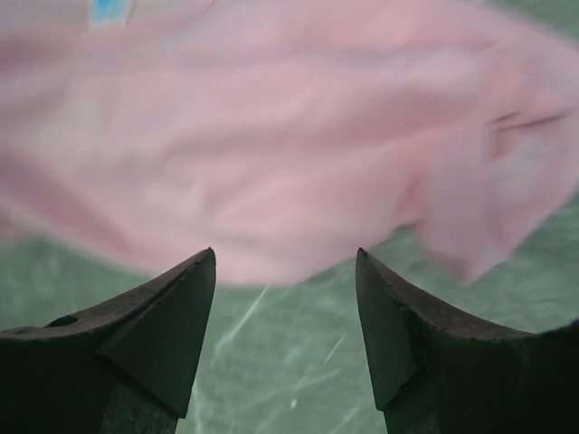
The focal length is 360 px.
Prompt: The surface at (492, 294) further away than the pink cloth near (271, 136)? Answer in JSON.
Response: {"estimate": true}

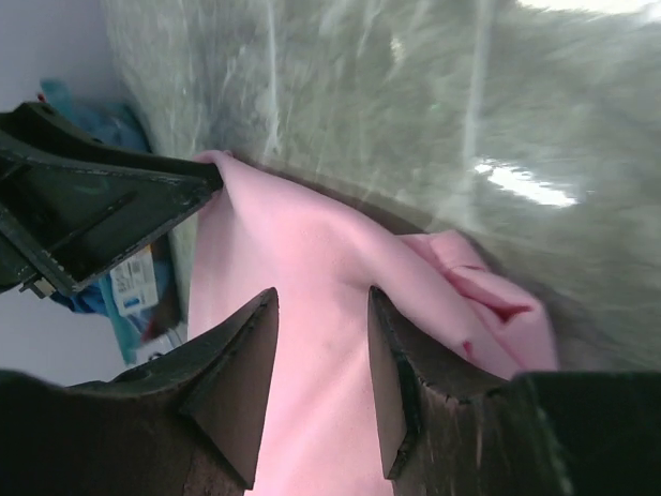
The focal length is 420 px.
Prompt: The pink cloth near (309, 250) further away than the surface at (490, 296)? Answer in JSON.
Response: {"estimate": true}

